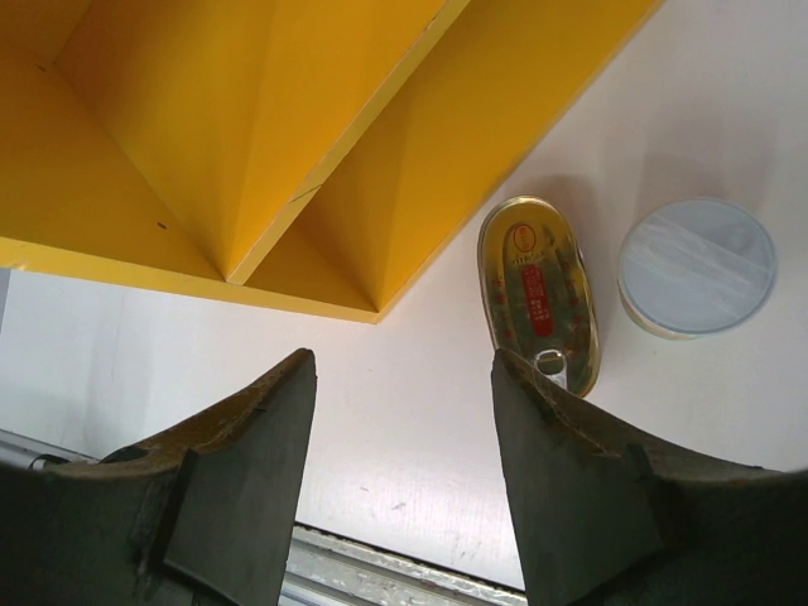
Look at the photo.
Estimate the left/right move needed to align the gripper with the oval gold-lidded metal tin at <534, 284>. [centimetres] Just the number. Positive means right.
9.0
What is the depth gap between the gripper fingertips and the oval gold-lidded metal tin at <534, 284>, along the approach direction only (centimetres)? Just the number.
14.1
